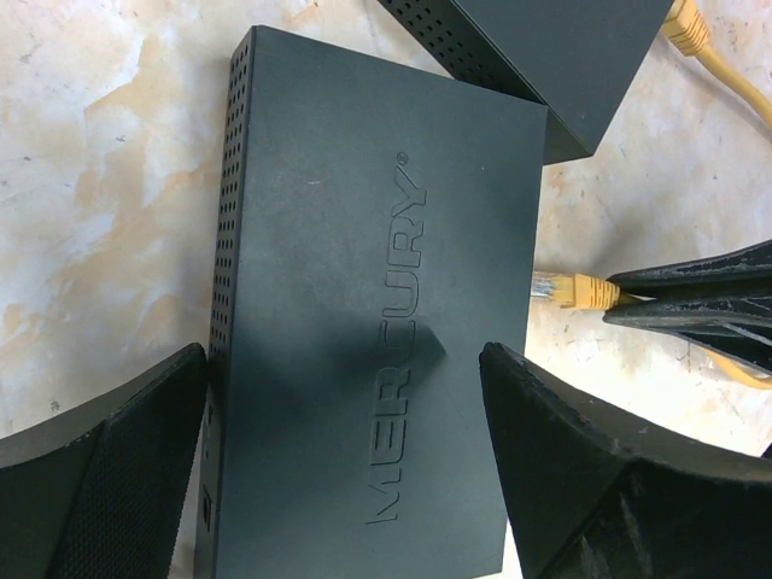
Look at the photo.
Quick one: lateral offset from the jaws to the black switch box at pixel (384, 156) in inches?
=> 0.4 right
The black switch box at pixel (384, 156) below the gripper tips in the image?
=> no
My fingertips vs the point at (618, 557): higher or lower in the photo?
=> higher
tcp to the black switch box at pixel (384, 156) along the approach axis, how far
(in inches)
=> 1.5
